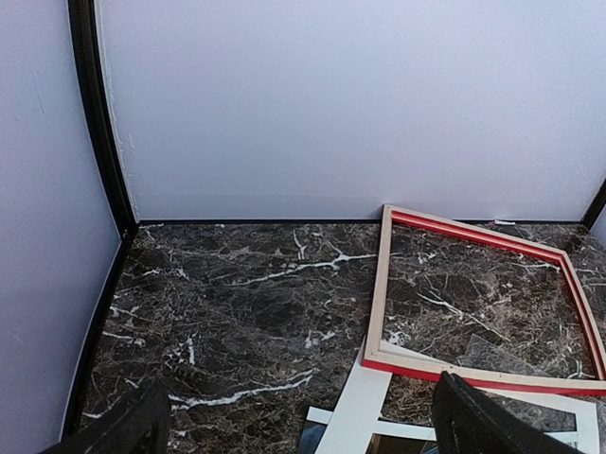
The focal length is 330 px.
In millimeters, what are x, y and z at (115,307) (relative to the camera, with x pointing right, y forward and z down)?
(-257, 406, 114)

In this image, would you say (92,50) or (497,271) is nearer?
(92,50)

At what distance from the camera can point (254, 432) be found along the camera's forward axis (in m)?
0.300

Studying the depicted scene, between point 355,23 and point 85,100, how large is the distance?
41.1cm

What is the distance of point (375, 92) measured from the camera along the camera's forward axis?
463mm

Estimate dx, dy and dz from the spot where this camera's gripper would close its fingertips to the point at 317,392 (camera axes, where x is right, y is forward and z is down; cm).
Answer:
(2.4, 25.0, 13.7)

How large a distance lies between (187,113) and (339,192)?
0.293m

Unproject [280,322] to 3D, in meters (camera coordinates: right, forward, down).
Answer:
(-0.019, 0.417, 0.125)

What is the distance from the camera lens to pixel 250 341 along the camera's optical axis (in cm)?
39.1

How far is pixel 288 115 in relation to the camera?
47.9 centimetres

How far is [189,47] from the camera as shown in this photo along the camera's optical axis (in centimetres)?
39.5

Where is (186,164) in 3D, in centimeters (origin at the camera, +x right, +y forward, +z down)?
(-18.2, 51.5, -10.6)

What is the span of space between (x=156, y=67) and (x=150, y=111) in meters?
0.071

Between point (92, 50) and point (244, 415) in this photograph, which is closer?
point (244, 415)

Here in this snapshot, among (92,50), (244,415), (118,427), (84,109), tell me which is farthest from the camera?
(84,109)

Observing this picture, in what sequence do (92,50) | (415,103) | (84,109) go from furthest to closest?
(415,103) > (84,109) > (92,50)

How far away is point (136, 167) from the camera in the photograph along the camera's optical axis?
507 millimetres

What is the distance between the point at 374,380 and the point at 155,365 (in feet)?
0.878

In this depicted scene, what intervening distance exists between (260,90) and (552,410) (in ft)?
2.068

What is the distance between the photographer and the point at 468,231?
58.0cm

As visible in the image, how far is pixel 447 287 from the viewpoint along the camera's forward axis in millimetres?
480

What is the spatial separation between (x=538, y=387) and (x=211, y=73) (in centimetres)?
65.4

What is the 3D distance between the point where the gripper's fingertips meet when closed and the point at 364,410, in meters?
0.288

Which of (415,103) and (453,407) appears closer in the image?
(453,407)

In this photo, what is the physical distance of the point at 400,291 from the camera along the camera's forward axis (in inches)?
18.47

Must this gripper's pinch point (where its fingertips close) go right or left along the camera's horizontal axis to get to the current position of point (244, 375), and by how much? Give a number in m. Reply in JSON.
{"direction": "left", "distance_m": 0.062}

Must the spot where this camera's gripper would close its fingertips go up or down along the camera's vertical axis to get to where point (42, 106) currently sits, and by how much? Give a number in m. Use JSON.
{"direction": "up", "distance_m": 0.202}
